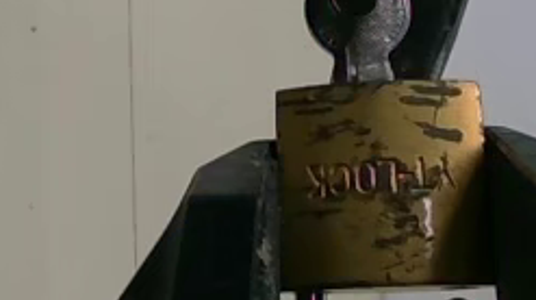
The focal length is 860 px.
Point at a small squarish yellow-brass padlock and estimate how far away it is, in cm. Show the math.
Pixel: (380, 159)
Opposite edges: (380, 84), (386, 286)
Apparent size = √((386 − 380)² + (286 − 84)²) = 202 px
Actual size ≈ 2.2 cm
Distance = focal length × actual size ÷ apparent size = 860 × 2.2 ÷ 202 = 9.4 cm
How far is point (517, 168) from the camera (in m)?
0.086
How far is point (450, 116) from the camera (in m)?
0.095
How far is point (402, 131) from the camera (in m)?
0.094
